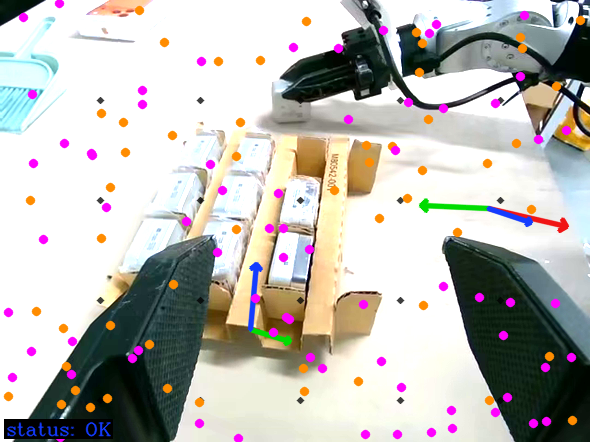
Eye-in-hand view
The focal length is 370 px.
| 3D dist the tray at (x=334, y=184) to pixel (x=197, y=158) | 108 mm |
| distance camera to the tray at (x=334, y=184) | 276 mm |
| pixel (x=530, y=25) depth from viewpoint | 294 mm |
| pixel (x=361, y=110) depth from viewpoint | 402 mm |
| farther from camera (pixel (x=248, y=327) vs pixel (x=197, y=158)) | Pixel (x=197, y=158) |
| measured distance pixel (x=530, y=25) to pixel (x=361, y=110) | 165 mm |
